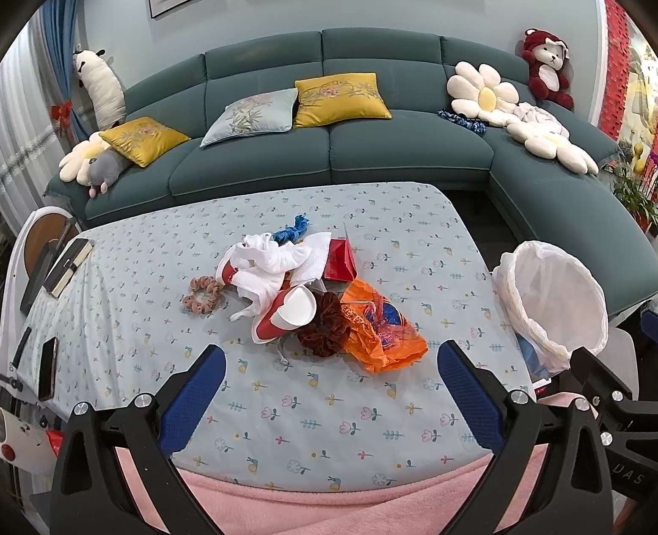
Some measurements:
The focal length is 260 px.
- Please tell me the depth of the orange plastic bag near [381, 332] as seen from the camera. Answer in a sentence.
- It's about 13.1 inches away.
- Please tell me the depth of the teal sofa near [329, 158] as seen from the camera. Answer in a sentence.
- It's about 36.3 inches away.
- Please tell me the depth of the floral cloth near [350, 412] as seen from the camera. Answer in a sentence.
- It's about 10.8 inches away.
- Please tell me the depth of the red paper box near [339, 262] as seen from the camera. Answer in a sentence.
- It's about 15.1 inches away.
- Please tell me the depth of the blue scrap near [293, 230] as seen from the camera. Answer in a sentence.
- It's about 18.8 inches away.
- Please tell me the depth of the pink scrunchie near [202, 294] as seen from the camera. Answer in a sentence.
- It's about 16.3 inches away.
